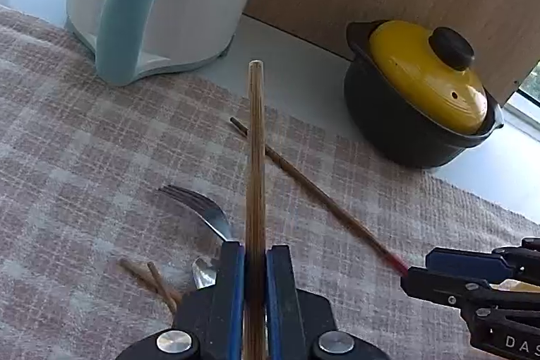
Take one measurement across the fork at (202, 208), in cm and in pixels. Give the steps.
Actual size ≈ 5.6 cm
Endpoints: (172, 184), (231, 231)
Size in the image = √((231 - 172)² + (231 - 184)²) = 75 px
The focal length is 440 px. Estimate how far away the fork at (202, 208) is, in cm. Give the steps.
Distance = focal length · actual size / size in the image = 440 · 5.6 / 75 = 32.9 cm
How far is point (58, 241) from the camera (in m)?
0.259
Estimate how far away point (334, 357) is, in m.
0.075
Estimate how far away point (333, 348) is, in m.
0.077
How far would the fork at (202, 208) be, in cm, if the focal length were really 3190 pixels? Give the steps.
Distance = focal length · actual size / size in the image = 3190 · 5.6 / 75 = 238.2 cm
